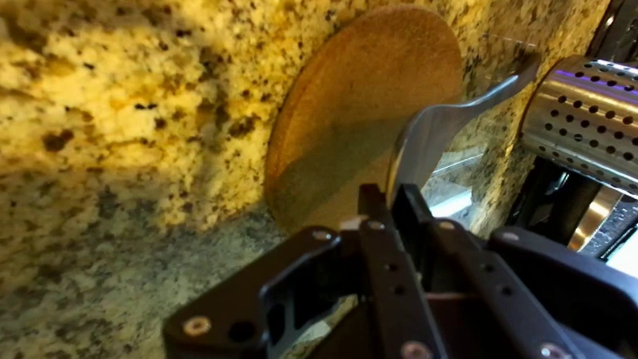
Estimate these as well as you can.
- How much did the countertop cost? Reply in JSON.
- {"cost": null, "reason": "can't tell from the photo"}
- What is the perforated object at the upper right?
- It is a shiny metal cylinder with rows of holes.
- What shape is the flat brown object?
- Round, like a disc
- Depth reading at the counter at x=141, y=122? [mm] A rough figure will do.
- About 161 mm
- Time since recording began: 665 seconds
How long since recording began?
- 665 seconds
